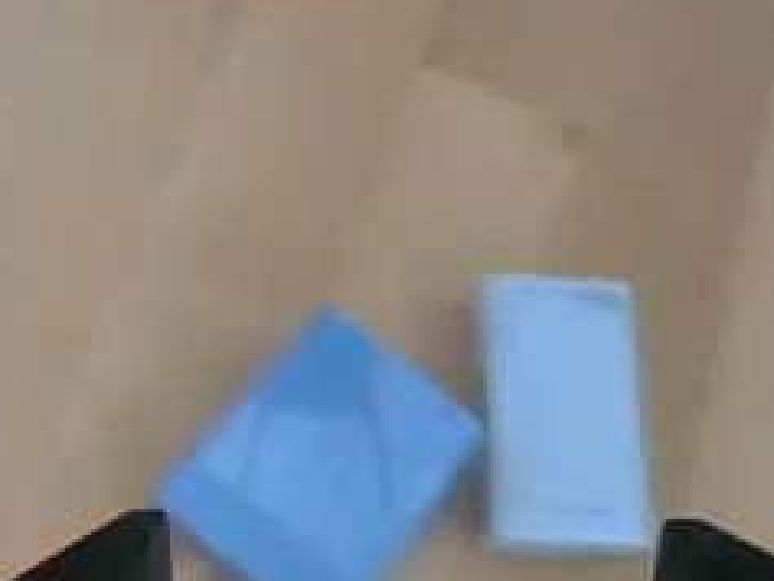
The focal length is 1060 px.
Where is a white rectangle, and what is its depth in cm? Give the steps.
Location: (566, 416)
Edges: (558, 275), (570, 553)
Span in the image = √((570 − 558)² + (553 − 275)²) = 278 px
Real span ≈ 6.4 cm
Depth = focal length × real span / span in the image = 1060 × 6.4 / 278 = 24.4 cm
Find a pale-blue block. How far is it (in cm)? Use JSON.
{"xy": [318, 471], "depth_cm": 21.0}
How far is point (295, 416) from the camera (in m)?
0.213
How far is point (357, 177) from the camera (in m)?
0.266
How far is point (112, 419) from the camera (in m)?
0.236
